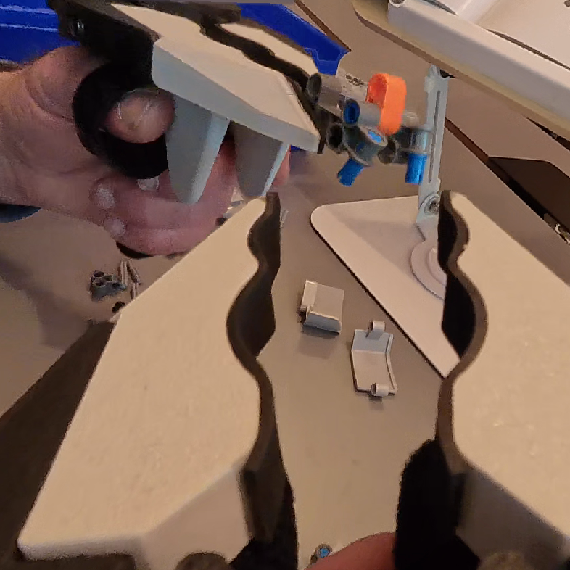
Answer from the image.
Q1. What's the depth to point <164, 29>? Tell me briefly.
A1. Looking through the camera, point <164, 29> is about 7.8 inches away.

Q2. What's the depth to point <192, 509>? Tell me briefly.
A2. Looking through the camera, point <192, 509> is about 2.7 inches away.

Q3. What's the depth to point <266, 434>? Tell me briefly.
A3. Looking through the camera, point <266, 434> is about 3.0 inches away.

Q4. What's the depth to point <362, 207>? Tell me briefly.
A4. Looking through the camera, point <362, 207> is about 19.2 inches away.

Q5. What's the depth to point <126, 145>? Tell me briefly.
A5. Looking through the camera, point <126, 145> is about 8.7 inches away.

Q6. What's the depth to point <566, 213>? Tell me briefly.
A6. Looking through the camera, point <566, 213> is about 22.4 inches away.

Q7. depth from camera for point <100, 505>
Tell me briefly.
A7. Along the camera's viewing axis, point <100, 505> is 2.8 inches out.

